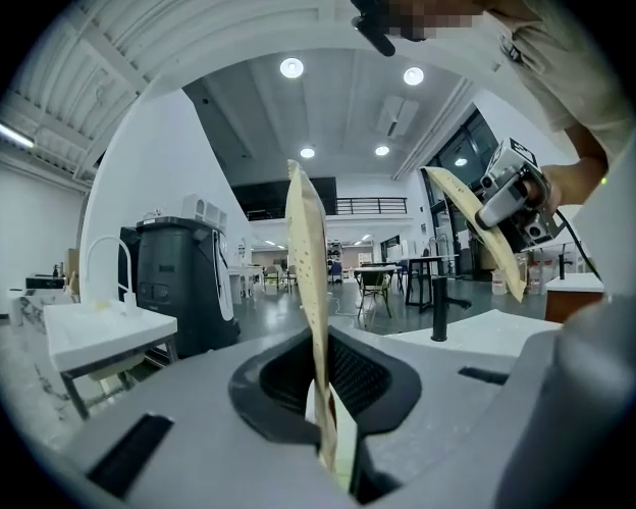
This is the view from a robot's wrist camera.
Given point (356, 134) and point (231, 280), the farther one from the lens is point (356, 134).
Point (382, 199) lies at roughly 6.54 m from the camera.
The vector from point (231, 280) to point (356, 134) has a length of 6.69 m.
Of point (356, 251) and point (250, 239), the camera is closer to point (250, 239).
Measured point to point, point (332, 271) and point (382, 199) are 4.03 m apart.
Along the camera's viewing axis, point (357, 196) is 6.60 m out.
